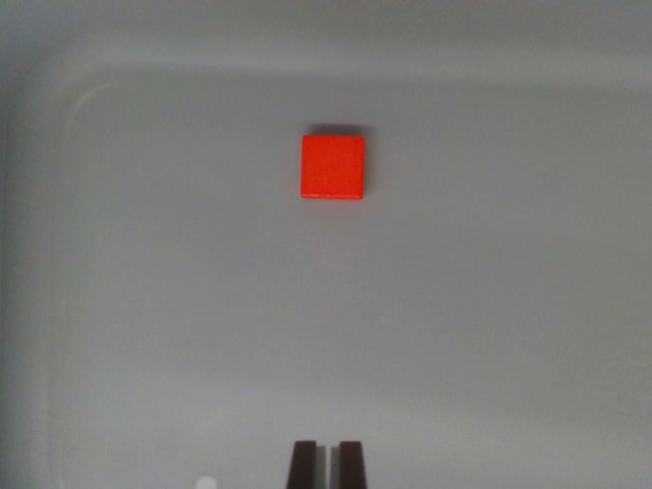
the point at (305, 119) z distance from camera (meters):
0.458
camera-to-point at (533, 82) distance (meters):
0.453
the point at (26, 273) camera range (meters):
0.461
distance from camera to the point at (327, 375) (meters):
0.459
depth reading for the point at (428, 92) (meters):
0.456
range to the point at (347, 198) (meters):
0.441
